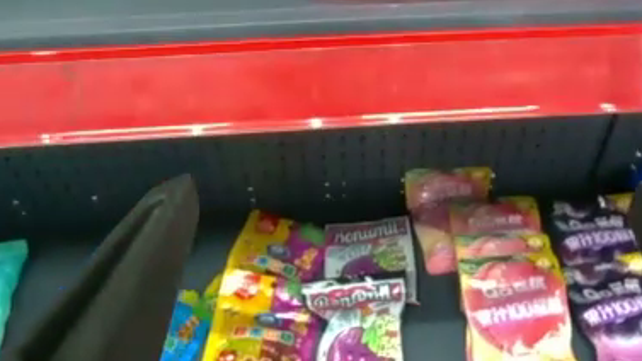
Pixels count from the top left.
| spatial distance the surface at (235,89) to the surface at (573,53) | 15.1 centimeters |
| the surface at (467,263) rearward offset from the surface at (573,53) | 35.8 centimeters |
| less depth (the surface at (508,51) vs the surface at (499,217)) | the surface at (508,51) |
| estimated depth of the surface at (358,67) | 25.0 centimeters |
